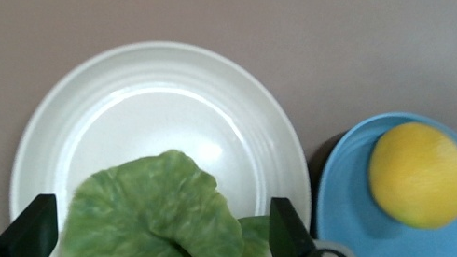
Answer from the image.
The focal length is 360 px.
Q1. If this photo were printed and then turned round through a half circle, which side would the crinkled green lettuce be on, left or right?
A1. right

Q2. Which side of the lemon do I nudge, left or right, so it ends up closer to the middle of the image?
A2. right

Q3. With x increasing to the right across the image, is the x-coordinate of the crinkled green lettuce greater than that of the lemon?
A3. no

